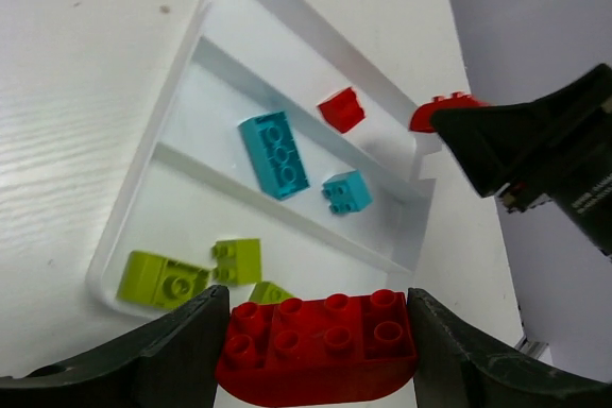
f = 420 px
Checking: how far is the white three-compartment tray from my camera right now?
335 mm
Hey, how wide's the small red lego at column 341, row 347?
34 mm
What's the biggest dimension of the small red lego at column 341, row 347?
60 mm
